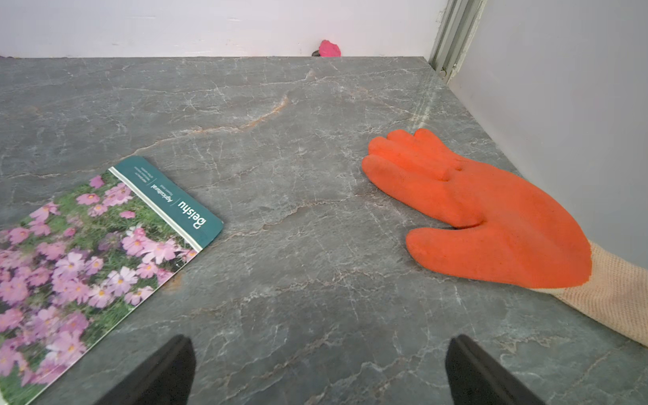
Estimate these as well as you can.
Along the viewing direction, how far away is pixel x=144, y=31 (metres)? Roughly is fine.
0.33
Please tell me the depth of pixel x=321, y=156 as seen from the camera. In metres, please. Roughly is fine.
0.26
checking depth order, pixel x=569, y=265 or pixel x=469, y=131 nearer the camera?
pixel x=569, y=265
Pixel x=602, y=133 is how far from the camera (metres)? Roughly is fine.
0.25
If you measured straight from pixel x=144, y=31 to pixel x=596, y=183 with a ruler, what would you get (metres)? Roughly is fine.
0.52
